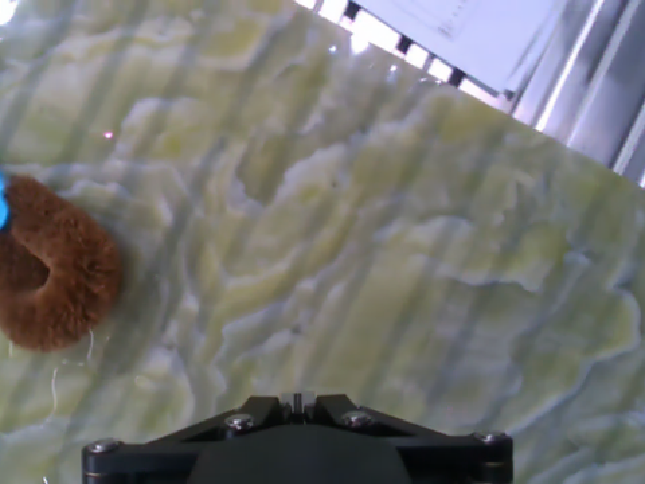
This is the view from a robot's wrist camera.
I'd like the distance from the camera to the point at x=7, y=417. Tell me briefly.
38.6 centimeters from the camera.

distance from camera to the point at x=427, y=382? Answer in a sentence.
I'd estimate 40.4 centimeters.

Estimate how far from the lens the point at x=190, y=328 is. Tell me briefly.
39.1 centimeters.

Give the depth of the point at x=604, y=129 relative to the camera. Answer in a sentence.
That's 40.7 centimeters.

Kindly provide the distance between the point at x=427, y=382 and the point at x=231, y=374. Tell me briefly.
12.9 centimeters

